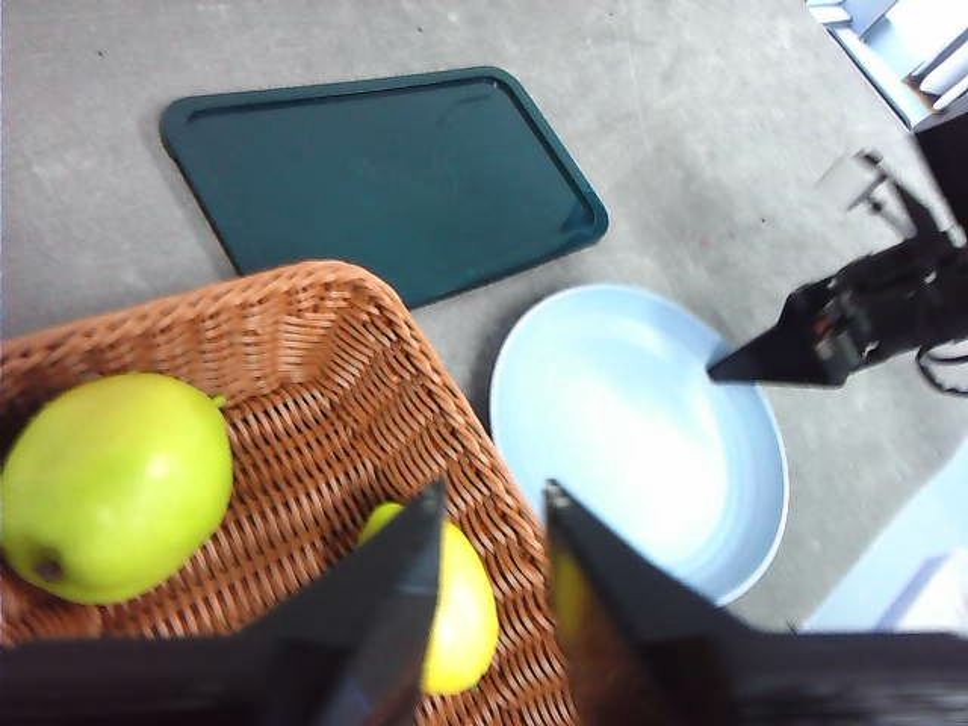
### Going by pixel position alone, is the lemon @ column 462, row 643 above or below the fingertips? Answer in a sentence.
In the frame, the lemon @ column 462, row 643 is below the fingertips.

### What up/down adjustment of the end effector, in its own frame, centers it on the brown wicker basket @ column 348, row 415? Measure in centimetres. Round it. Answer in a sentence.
The TCP, moving up or down in the end effector's frame to center on the brown wicker basket @ column 348, row 415, needs to go 7 centimetres down.

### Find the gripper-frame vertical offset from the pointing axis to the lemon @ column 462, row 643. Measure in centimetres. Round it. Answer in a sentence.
The TCP, moving up or down in the gripper's frame to center on the lemon @ column 462, row 643, needs to go 12 centimetres down.

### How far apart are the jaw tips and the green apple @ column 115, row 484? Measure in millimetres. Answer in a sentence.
Distance from the claw tips to the green apple @ column 115, row 484 is estimated at 158 millimetres.

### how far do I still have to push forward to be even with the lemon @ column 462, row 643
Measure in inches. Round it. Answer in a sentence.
Depth-wise, along the approach, the lemon @ column 462, row 643 lies in front of the fingers by 4 inches.

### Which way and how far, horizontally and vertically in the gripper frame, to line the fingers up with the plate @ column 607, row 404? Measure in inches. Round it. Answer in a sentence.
To center the plate @ column 607, row 404 on the tool axis, the gripper moves 3 inches right and 4 inches down.

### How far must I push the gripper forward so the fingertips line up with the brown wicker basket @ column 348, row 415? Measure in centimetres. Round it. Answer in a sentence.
Only counting the approach direction, the brown wicker basket @ column 348, row 415 is forward of the fingertip plane by 21 centimetres.

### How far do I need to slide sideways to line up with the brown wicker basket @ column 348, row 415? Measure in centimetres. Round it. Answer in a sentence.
Taken left-right from the claw, the brown wicker basket @ column 348, row 415 is located 7 centimetres left.

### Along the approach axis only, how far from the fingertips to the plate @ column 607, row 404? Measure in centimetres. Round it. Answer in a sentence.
Moving straight along its axis, the tool tip reaches the level of the plate @ column 607, row 404 after 29 centimetres.

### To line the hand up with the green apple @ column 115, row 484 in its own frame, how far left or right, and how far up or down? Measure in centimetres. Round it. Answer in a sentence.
In the gripper's frame, pointing the fingers straight at the green apple @ column 115, row 484 calls for a shift of 12 centimetres left and 4 centimetres down.

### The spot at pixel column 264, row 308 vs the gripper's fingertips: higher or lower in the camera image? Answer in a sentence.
In the camera image, the spot at pixel column 264, row 308 appears higher than the gripper's fingertips.

